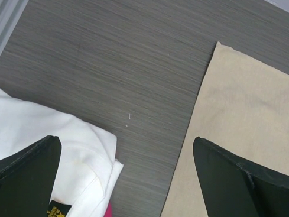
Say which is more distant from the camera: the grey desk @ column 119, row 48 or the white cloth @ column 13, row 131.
the grey desk
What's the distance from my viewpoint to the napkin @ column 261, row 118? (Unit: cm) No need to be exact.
49 cm
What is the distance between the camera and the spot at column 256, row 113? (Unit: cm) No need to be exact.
49 cm
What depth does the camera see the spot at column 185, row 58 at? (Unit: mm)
470 mm
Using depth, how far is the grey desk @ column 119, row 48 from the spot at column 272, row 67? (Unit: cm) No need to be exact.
34 cm
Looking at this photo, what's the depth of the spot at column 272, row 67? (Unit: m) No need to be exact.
0.52 m
